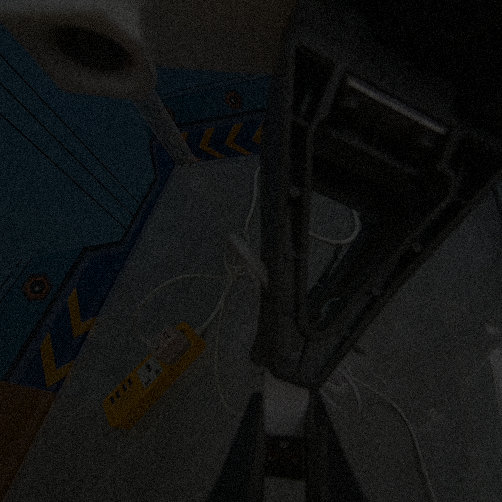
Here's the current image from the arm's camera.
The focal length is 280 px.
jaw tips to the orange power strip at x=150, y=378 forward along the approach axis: 23.1 centimeters
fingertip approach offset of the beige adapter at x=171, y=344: 23.5 centimeters
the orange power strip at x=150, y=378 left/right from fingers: Left by 20.4 centimeters
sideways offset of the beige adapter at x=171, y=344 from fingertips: Left by 16.3 centimeters
